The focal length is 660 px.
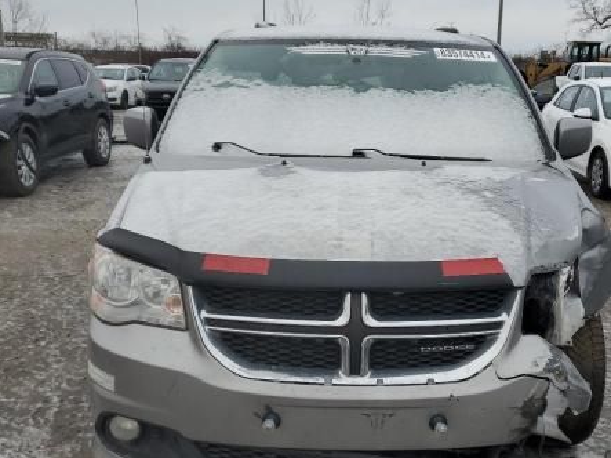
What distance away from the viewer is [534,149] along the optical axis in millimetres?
3031

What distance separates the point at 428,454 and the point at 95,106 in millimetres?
9298

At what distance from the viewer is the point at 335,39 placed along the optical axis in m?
3.55

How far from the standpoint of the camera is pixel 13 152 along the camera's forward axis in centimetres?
770

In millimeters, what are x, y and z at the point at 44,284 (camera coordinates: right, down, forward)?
(-1909, 414, 4947)

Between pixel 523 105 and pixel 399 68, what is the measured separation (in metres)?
0.66

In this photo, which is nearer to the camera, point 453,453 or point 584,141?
point 453,453

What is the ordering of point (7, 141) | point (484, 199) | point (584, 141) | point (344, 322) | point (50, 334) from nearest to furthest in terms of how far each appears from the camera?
1. point (344, 322)
2. point (484, 199)
3. point (584, 141)
4. point (50, 334)
5. point (7, 141)

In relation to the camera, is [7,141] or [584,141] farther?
[7,141]

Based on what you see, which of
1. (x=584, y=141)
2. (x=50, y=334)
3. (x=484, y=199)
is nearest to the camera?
(x=484, y=199)

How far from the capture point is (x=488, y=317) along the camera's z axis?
195 cm

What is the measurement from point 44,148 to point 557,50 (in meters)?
36.6

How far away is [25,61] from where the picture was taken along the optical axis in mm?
8526

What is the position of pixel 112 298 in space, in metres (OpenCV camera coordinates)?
(-0.63, 0.23, 2.17)

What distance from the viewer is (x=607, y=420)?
9.88 ft

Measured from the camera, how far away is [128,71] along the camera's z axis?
21955 millimetres

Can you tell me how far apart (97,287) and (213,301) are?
0.45 metres

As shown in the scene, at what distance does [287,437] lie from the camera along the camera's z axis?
75.8 inches

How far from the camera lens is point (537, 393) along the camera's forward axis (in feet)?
6.25

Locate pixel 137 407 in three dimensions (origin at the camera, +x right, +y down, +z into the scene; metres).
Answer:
(-0.52, 0.55, 2.05)

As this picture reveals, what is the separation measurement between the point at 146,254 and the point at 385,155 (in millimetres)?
1254

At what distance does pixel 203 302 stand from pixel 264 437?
444 millimetres

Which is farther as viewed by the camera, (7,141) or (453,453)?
(7,141)
